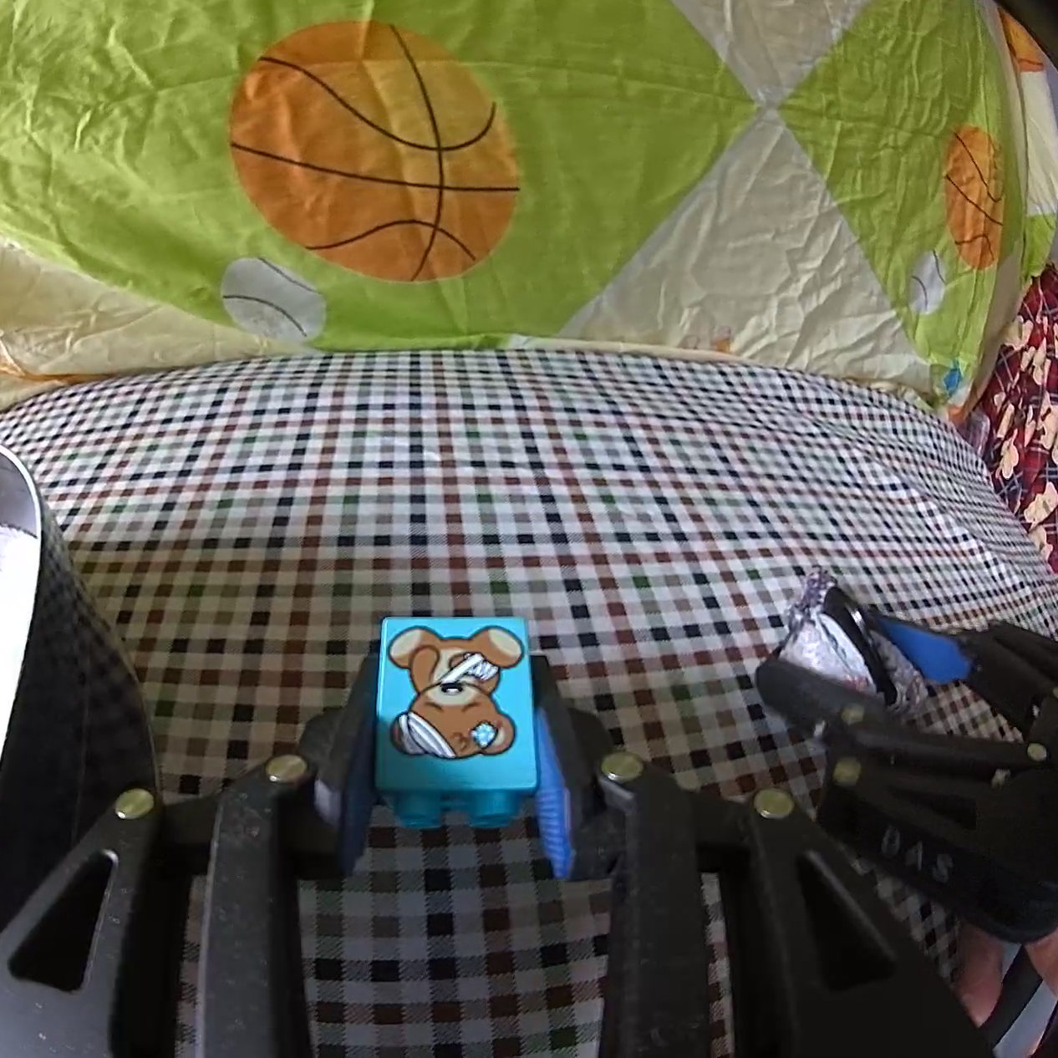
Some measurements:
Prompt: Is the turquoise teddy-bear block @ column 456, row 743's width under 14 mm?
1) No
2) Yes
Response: 1) No

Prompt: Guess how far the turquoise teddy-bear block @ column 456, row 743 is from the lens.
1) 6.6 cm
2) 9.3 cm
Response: 2) 9.3 cm

